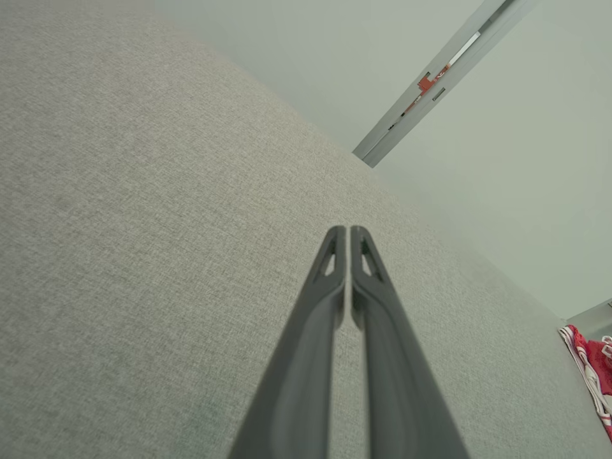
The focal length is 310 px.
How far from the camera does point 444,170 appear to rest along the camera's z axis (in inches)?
30.92

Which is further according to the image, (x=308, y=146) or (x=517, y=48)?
(x=517, y=48)

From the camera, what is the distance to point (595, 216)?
0.773 meters

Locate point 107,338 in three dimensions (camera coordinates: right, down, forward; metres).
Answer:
(-0.098, 0.054, 0.164)

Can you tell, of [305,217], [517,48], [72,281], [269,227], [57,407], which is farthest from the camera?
[517,48]

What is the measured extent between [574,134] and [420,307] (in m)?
0.703

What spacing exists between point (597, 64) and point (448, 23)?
334mm

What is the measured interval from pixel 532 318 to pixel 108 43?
0.673 meters

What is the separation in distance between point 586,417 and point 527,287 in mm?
692

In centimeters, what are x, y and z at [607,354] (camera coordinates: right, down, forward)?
(50.2, 21.1, 46.1)

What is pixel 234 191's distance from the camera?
0.263 meters

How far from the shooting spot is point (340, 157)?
42.7cm

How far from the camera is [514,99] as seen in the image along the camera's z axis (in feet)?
2.120

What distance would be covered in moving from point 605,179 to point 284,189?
0.894 metres

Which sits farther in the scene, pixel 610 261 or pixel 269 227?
pixel 610 261

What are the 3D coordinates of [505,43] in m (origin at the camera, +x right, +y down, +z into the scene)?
(0.414, -0.391, 0.588)

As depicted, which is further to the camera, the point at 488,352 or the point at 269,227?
the point at 488,352

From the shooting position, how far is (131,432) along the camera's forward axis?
15.0 cm

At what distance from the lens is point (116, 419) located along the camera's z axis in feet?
0.492

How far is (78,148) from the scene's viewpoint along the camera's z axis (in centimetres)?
21.2

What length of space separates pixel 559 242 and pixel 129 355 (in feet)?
3.553

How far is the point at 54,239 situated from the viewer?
175 mm

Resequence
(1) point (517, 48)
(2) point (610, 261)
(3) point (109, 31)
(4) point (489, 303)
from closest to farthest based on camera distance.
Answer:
(3) point (109, 31), (4) point (489, 303), (1) point (517, 48), (2) point (610, 261)
